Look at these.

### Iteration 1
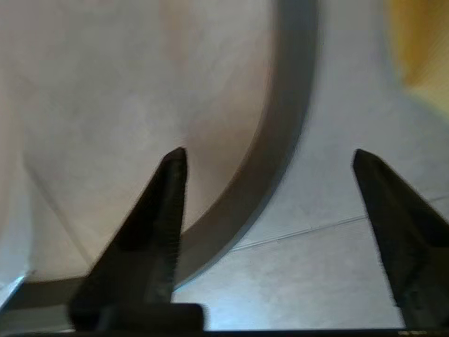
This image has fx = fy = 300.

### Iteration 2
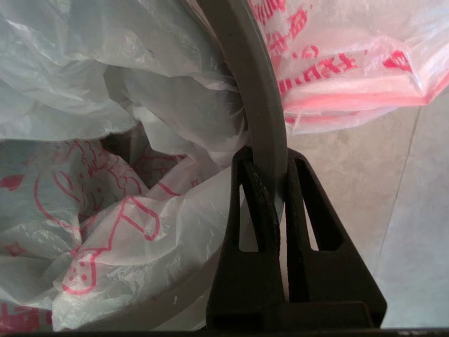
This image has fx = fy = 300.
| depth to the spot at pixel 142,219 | 15.3 cm. |
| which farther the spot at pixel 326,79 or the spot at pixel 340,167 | The spot at pixel 340,167. |
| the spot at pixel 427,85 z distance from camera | 21.7 cm. |
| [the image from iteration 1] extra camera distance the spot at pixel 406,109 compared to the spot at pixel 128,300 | 7.7 cm. |
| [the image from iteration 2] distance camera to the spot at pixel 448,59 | 21.0 cm. |
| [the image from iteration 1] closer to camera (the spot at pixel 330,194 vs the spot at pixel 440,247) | The spot at pixel 440,247. |
